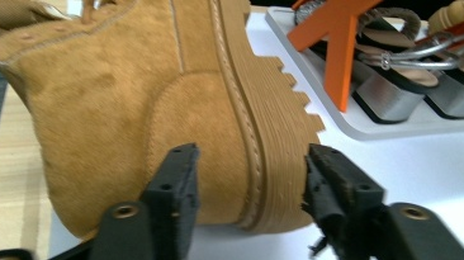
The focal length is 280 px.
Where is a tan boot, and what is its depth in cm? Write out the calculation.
Position in the image: (147, 80)
Edge pixels: (34, 120), (306, 113)
Span in the image = √((306 − 34)² + (120 − 113)²) = 272 px
True span ≈ 12.8 cm
Distance from the camera = focal length × true span ÷ span in the image = 280 × 12.8 ÷ 272 = 13.2 cm
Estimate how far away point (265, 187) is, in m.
0.137
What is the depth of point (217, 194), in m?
0.138
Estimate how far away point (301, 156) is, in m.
0.139
